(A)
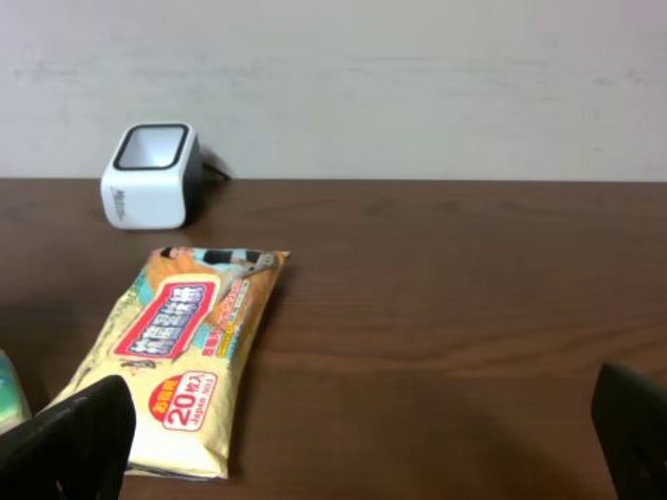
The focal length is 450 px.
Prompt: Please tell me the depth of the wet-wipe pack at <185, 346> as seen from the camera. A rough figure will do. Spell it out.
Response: Twenty-nine centimetres.

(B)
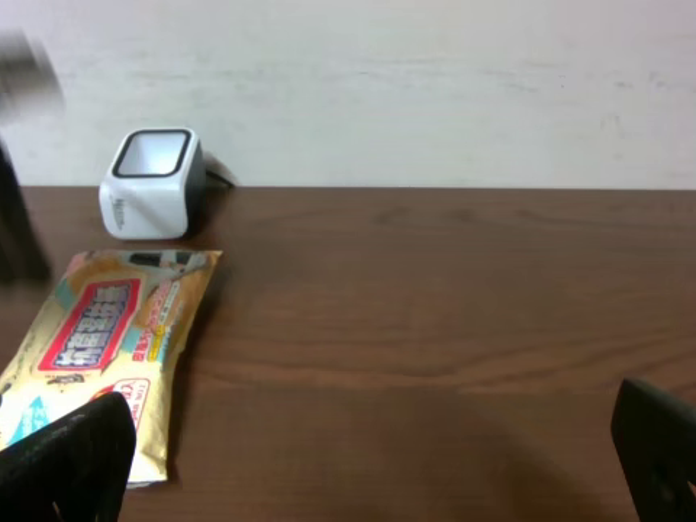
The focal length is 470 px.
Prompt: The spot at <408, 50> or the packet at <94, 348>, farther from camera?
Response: The spot at <408, 50>.

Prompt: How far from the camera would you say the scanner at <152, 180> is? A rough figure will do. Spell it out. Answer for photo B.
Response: Forty-eight centimetres.

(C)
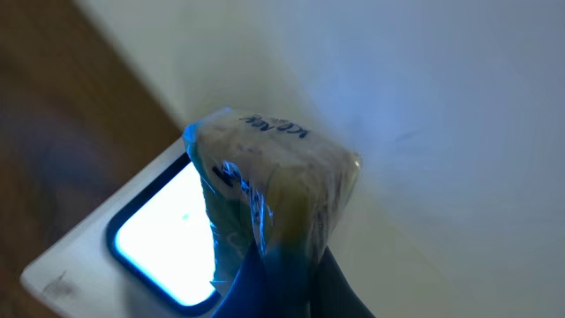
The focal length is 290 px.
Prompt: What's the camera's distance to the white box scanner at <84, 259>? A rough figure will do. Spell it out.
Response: Fourteen centimetres.

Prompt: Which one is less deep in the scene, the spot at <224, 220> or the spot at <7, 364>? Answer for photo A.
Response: The spot at <7, 364>.

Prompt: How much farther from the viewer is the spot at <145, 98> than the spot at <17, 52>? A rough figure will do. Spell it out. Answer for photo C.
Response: Six centimetres.

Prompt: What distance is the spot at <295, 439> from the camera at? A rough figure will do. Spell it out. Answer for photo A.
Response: Twenty-seven centimetres.

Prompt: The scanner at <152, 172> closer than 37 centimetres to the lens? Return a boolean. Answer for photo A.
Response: False

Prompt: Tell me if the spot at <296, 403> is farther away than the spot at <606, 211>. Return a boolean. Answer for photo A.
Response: False

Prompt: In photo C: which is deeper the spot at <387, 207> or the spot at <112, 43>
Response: The spot at <112, 43>.

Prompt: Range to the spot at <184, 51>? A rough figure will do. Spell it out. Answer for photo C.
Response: Twenty-one centimetres.

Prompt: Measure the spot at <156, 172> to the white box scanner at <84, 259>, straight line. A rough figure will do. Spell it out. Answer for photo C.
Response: Five centimetres.

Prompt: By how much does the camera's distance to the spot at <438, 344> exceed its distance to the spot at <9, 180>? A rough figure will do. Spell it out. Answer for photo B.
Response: Eleven centimetres.

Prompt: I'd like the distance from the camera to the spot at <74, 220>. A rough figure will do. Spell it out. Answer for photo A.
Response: Fifty-four centimetres.

